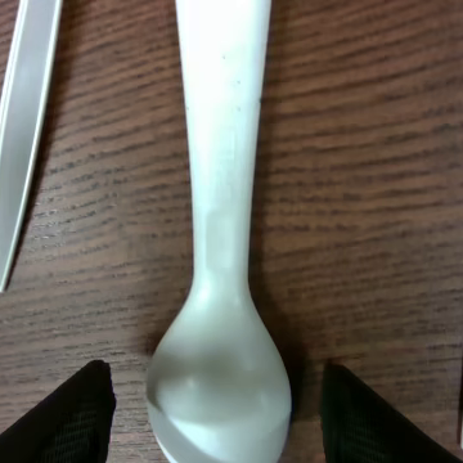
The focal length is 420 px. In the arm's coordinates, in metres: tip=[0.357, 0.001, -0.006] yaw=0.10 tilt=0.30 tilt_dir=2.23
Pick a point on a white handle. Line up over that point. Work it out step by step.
White handle: at (221, 25)
Spot straight below the gripper: (215, 383)
Offset right in the picture ≈ 0.001 m
Offset up in the picture ≈ 0.076 m
Picture right, in the arm's axes = (cos(yaw), sin(yaw)) = (cos(0.10), sin(0.10)) = (0.995, 0.100)
Picture up, in the arm's axes = (-sin(yaw), cos(yaw)) = (-0.100, 0.995)
Move = offset right × picture right + offset up × picture up = 0.001 × (0.995, 0.100) + 0.076 × (-0.100, 0.995) = (-0.007, 0.076) m
Goal = tip + move = (0.357, 0.001) + (-0.007, 0.076) = (0.350, 0.077) m
Length of the move = √((-0.007)² + 0.076²) = 0.076 m
Already lined up (within 0.02 m)? 0.076 ≥ 0.02, so no
